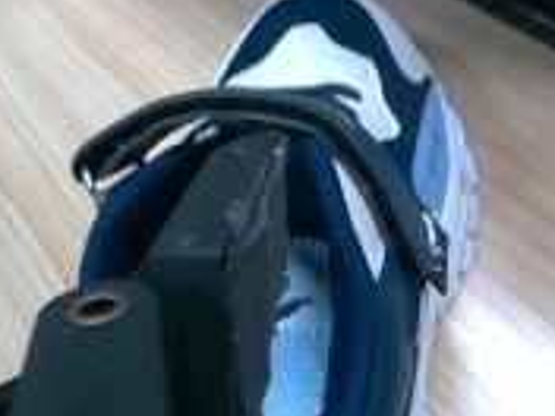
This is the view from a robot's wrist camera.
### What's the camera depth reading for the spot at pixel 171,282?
~0.074 meters

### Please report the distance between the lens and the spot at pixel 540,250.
~0.217 meters

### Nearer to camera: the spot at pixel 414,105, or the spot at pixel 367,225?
The spot at pixel 367,225

